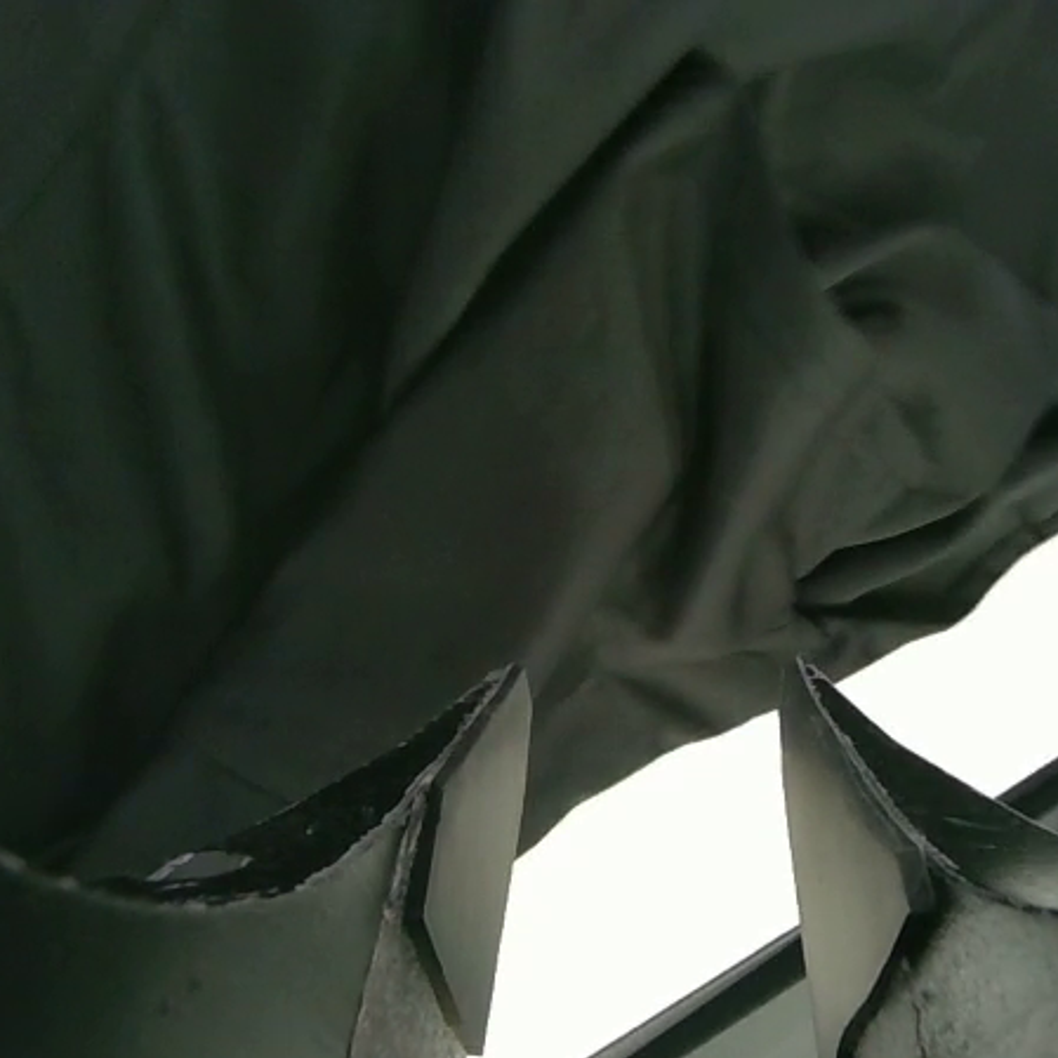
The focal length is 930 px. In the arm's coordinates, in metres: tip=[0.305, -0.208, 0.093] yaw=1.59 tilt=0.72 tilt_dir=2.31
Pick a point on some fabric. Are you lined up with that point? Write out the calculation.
Fabric: pixel (366, 354)
Spot straight below the gripper: (544, 600)
Offset right in the picture ≈ -0.018 m
Offset up in the picture ≈ 0.044 m
Picture right, in the arm's axes = (cos(yaw), sin(yaw)) = (cos(1.59), sin(1.59)) = (-0.019, 1.000)
Picture up, in the arm's axes = (-sin(yaw), cos(yaw)) = (-1.000, -0.019)
Move = offset right · picture right + offset up · picture up = -0.018 · (-0.019, 1.000) + 0.044 · (-1.000, -0.019) = (-0.044, -0.019) m
Target = tip + move = (0.305, -0.208) + (-0.044, -0.019) = (0.261, -0.227) m
Distance to move = √((-0.044)² + (-0.019)²) = 0.048 m
Lined up (within 0.02 m)? 0.048 ≥ 0.02, so no
